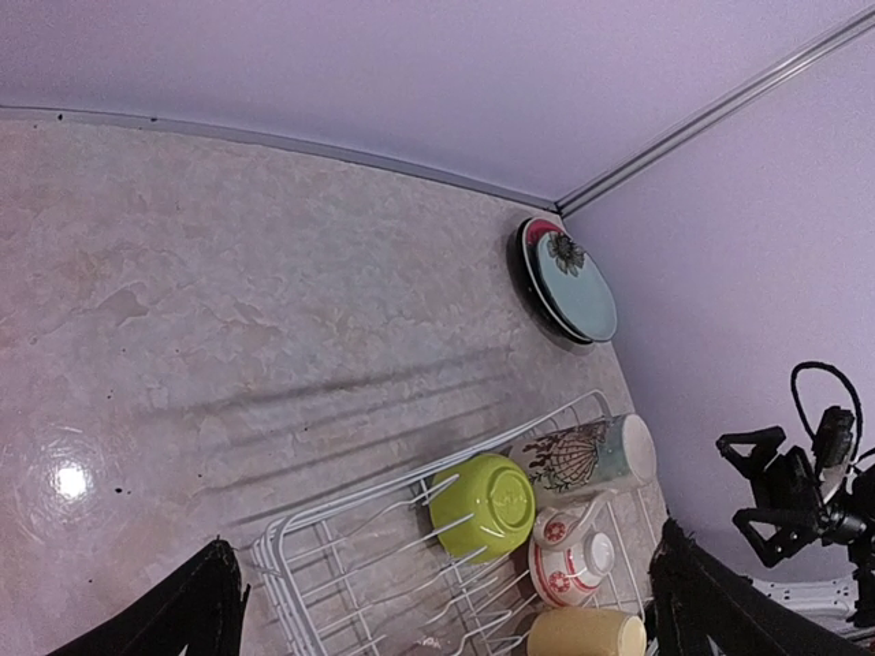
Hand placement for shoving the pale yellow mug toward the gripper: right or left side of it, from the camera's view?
right

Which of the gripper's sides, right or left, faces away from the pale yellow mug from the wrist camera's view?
left

